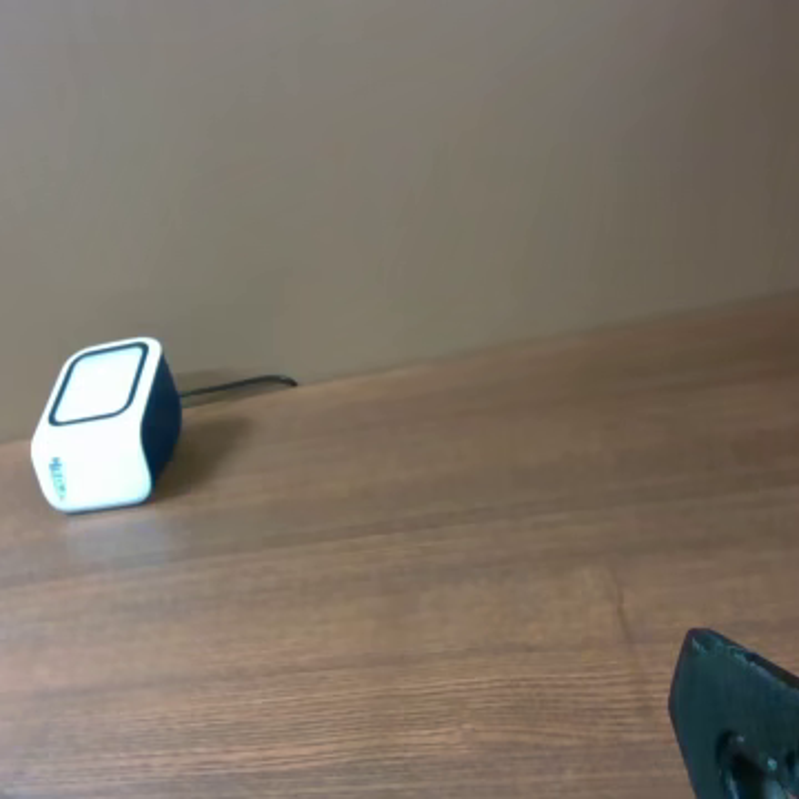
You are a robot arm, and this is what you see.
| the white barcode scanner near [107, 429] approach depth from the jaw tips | 0.382m. |
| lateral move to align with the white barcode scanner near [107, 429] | 0.158m left. |
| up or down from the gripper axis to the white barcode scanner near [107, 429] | Down. |
